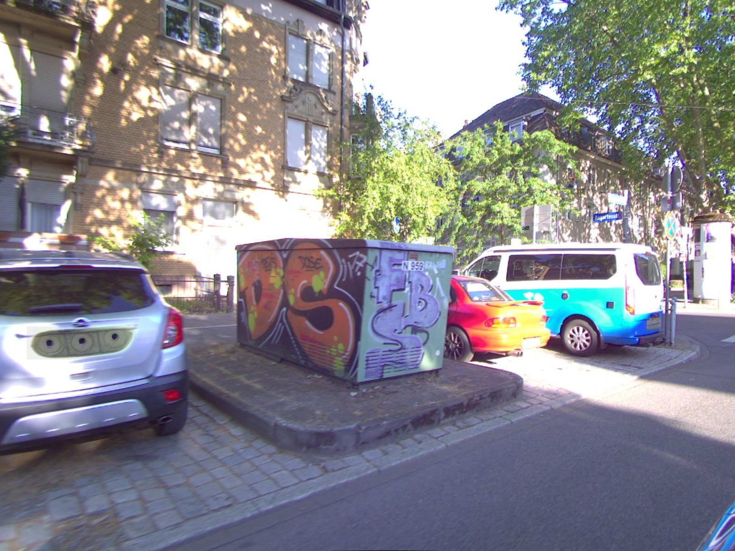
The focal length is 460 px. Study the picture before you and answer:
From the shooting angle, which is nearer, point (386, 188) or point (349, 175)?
point (386, 188)

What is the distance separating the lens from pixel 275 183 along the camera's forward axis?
1810 centimetres

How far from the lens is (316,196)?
1947 centimetres

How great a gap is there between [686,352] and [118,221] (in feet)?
52.1

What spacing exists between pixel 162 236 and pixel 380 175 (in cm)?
781

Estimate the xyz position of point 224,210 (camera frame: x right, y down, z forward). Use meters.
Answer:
(-5.33, -2.35, 17.32)

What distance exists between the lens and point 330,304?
522 centimetres

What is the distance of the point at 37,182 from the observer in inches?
544

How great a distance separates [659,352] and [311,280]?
23.2 ft

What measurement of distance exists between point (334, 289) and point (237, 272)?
2684mm

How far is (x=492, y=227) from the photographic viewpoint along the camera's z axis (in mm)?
29490

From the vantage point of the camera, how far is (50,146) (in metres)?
12.9

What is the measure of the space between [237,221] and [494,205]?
44.1ft

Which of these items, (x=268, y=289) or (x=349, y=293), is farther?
(x=268, y=289)

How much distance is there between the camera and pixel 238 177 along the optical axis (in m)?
17.1

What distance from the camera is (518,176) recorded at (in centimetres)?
2352

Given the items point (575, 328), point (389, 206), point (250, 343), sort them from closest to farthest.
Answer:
point (250, 343) → point (575, 328) → point (389, 206)

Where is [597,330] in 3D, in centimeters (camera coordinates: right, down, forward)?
(416, 96, 809)

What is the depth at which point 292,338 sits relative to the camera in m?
5.86

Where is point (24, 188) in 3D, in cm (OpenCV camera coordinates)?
(-986, -241, 1352)

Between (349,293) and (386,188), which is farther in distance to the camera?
(386,188)

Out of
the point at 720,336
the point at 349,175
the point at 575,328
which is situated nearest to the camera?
the point at 575,328

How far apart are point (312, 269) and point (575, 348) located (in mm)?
5577
